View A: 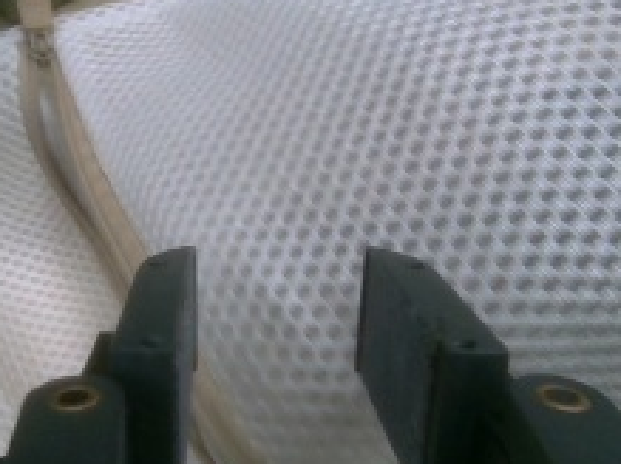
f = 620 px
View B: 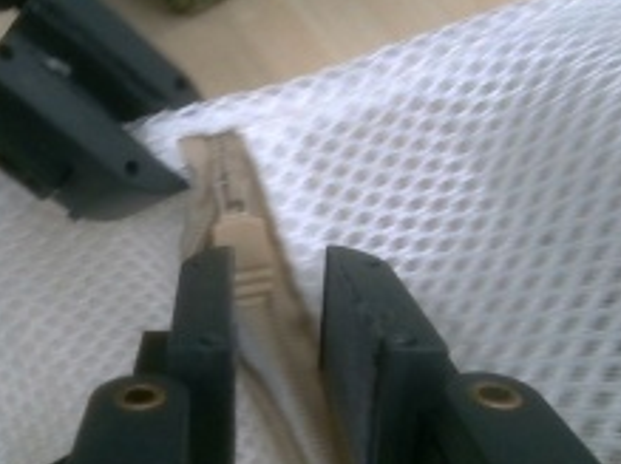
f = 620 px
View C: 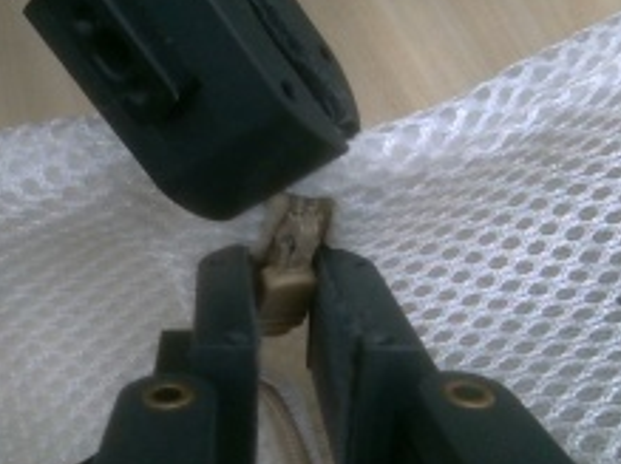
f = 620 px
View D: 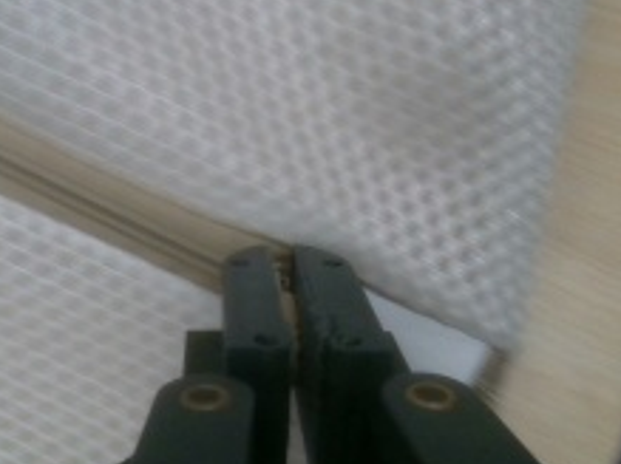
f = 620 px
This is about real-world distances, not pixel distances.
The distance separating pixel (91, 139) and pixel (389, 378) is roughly 2.6 inches.
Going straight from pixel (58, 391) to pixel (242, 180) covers 2.0 inches.
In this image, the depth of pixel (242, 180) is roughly 4.4 inches.
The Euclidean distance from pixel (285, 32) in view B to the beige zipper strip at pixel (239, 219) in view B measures 4.6 inches.
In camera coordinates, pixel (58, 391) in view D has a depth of 4.1 inches.
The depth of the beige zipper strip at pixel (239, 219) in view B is 3.8 inches.
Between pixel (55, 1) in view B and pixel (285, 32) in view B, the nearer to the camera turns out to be pixel (55, 1) in view B.
